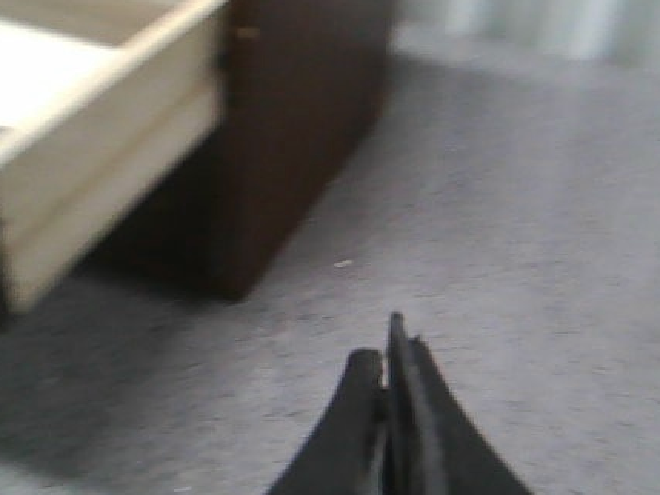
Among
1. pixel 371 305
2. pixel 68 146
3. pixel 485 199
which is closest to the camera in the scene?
pixel 68 146

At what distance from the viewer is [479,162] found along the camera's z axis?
1.872 feet

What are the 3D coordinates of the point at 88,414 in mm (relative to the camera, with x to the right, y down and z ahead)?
(-111, 77, 367)

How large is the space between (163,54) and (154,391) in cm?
16.6

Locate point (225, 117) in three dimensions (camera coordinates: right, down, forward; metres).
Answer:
(-0.050, -0.062, 0.362)

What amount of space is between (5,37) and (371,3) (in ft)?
0.735

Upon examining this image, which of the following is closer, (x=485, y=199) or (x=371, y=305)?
(x=371, y=305)

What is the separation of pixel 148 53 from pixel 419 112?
37.1cm

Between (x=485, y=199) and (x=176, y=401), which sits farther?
(x=485, y=199)

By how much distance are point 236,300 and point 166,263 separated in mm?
43

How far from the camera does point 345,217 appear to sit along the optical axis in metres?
0.501

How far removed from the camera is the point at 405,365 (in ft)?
0.342

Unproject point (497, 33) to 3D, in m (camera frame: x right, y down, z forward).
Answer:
(0.172, -0.221, 0.760)

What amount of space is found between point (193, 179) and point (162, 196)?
0.080 feet

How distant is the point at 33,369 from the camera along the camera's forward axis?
386 millimetres

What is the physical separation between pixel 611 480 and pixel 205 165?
244 millimetres

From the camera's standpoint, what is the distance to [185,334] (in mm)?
409

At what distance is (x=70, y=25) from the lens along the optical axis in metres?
0.417

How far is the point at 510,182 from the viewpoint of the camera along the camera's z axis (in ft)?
1.802

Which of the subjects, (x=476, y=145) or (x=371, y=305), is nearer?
(x=371, y=305)

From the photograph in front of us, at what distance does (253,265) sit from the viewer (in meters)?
0.432

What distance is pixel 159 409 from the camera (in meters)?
0.370

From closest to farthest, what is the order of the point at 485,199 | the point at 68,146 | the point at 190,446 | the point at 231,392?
the point at 68,146
the point at 190,446
the point at 231,392
the point at 485,199
